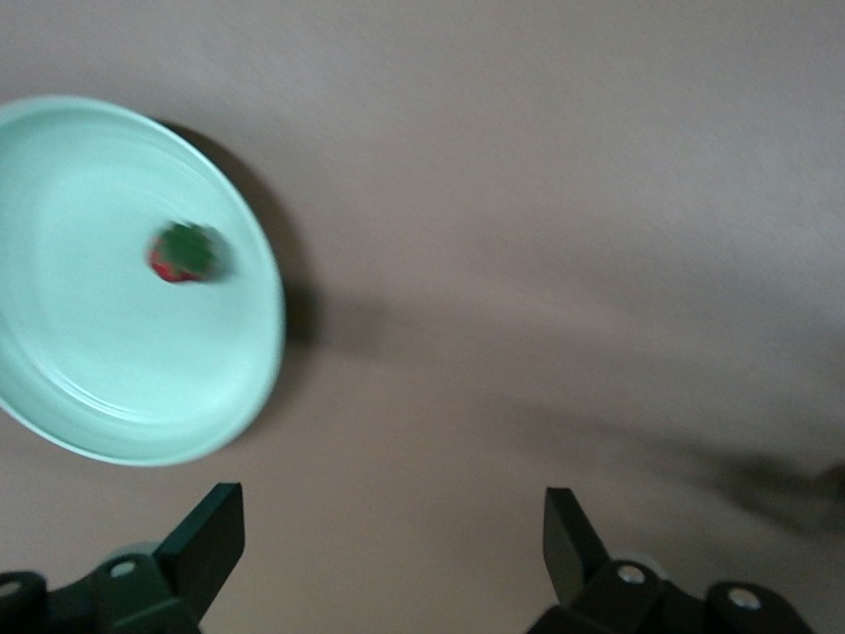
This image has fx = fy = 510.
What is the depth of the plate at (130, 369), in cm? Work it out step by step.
Physical size ≈ 19.2 cm
Edge pixels: (141, 116), (141, 465)
Size in pixels = 465 - 116 = 349 px
Depth = focal length · physical size / size in pixels = 510 · 19.2 / 349 = 28.1 cm
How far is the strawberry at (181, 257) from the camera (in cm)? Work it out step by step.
Physical size ≈ 3.0 cm
Edge pixels: (181, 225), (181, 281)
Size in pixels = 281 - 225 = 56 px
Depth = focal length · physical size / size in pixels = 510 · 3.0 / 56 = 27.3 cm
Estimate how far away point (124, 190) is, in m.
0.272
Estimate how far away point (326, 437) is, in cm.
31.1
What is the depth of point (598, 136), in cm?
24.7
